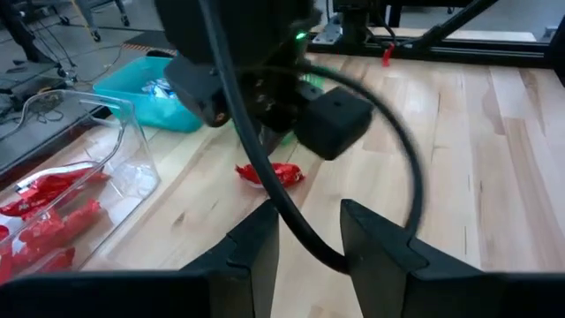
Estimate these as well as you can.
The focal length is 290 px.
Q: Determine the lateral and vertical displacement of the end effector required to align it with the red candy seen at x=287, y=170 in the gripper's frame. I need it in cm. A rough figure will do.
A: Left by 1cm, down by 7cm
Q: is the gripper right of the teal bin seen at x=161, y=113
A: Yep
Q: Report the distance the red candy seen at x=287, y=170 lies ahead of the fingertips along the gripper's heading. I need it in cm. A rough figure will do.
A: 23cm
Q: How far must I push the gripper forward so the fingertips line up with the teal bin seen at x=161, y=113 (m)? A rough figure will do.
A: 0.34m
